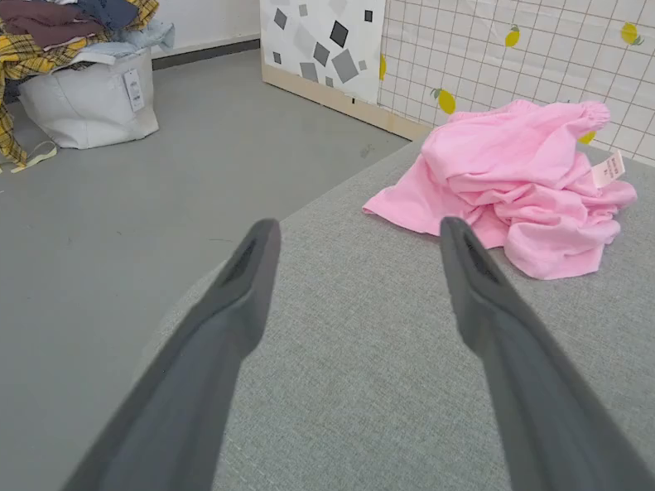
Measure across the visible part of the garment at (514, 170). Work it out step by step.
Physical span ≈ 17.0 cm
Endpoints: (428, 137), (618, 210)
Span in the image = √((618 - 428)² + (210 - 137)²) = 204 px
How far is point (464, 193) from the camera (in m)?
0.316
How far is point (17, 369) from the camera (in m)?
0.612
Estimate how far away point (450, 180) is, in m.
0.312
